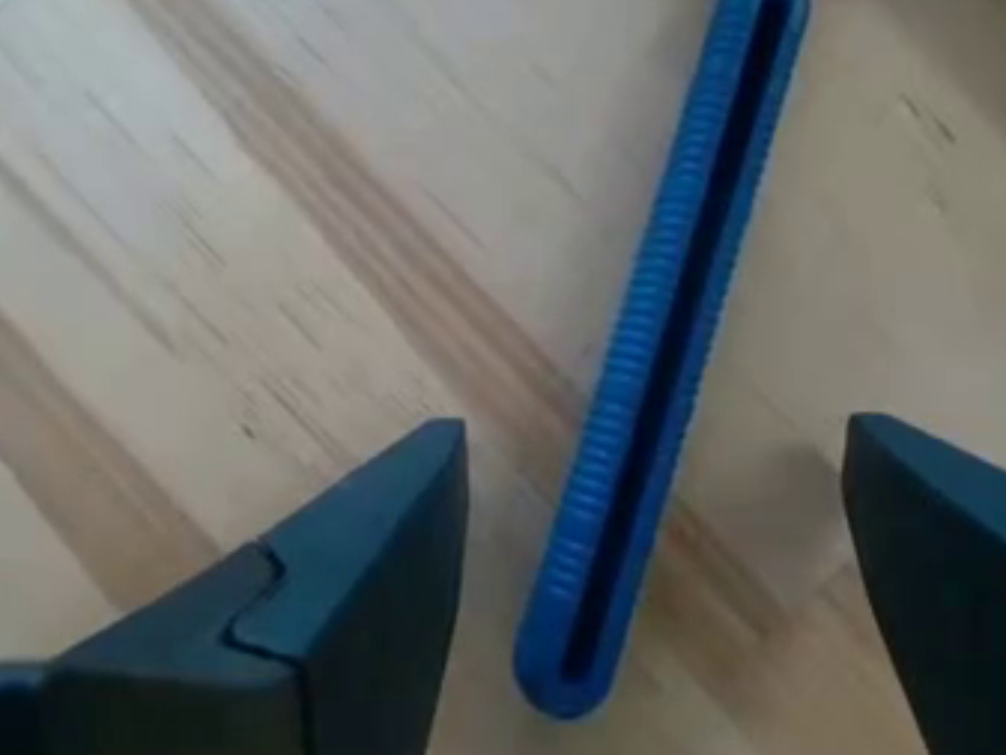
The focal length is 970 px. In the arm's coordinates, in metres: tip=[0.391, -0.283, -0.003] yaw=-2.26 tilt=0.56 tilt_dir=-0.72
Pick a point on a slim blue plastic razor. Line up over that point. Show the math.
Slim blue plastic razor: at (688, 314)
Going straight down, the gripper lands at: (673, 444)
Gap right in the image ≈ 0.001 m
Gap up in the image ≈ 0.013 m
Image right, in the arm's axes = (cos(yaw), sin(yaw)) = (cos(-2.26), sin(-2.26)) = (-0.636, -0.772)
Image up, in the arm's axes = (-sin(yaw), cos(yaw)) = (0.772, -0.636)
Move = gap right × image right + gap up × image up = 0.001 × (-0.636, -0.772) + 0.013 × (0.772, -0.636) = (0.009, -0.009) m
Goal = tip + move = (0.391, -0.283) + (0.009, -0.009) = (0.400, -0.292) m
Length of the move = √(0.009² + (-0.009)²) = 0.013 m
Lined up already (within 0.02 m)? 0.013 < 0.02, so yes
